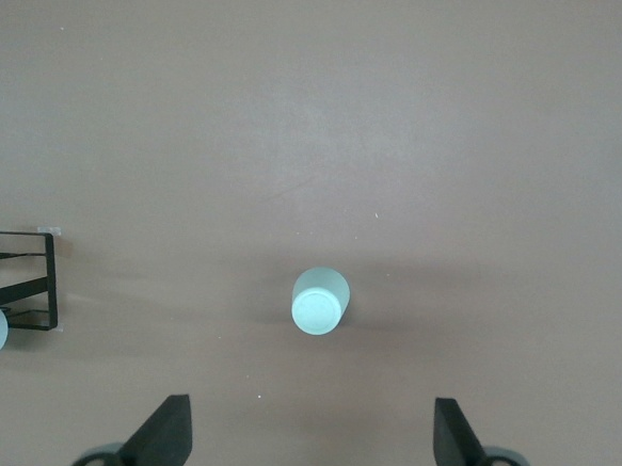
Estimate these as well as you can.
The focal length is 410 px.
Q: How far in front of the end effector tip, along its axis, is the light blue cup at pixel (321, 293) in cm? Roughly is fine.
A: 30cm
